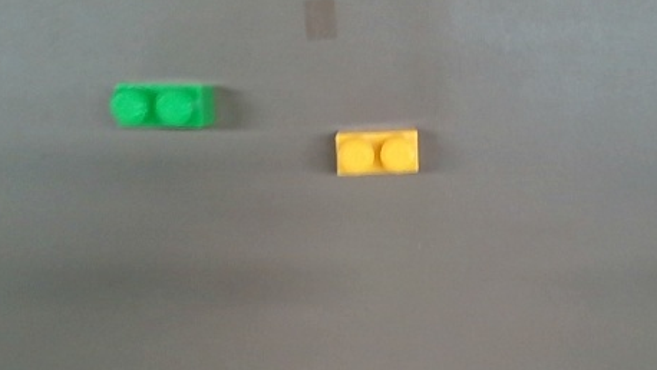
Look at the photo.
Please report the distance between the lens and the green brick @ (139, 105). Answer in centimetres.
40.4

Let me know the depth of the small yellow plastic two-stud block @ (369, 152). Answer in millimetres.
414

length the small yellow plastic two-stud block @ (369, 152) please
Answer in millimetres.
61

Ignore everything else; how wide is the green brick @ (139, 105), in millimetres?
32

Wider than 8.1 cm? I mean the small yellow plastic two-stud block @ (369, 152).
No

